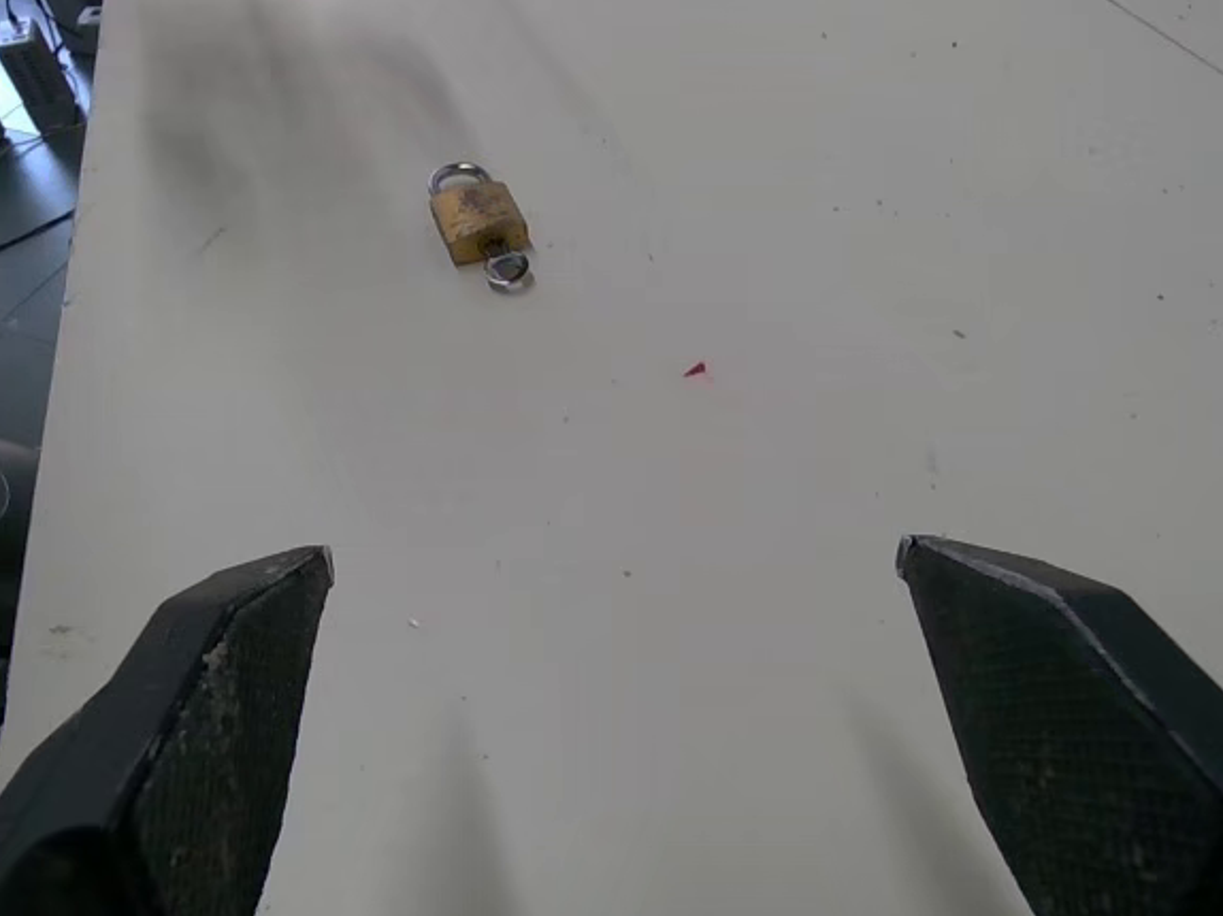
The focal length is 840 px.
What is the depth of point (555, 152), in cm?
27.3
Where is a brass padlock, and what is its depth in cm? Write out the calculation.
Location: (480, 220)
Edge pixels: (447, 244), (517, 209)
Span in the image = sqrt((517 - 447)**2 + (244 - 209)**2) = 78 px
True span ~ 2.3 cm
Depth = focal length * true span / span in the image = 840 * 2.3 / 78 = 24.8 cm
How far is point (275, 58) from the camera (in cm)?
31.9
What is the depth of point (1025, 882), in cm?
7.8
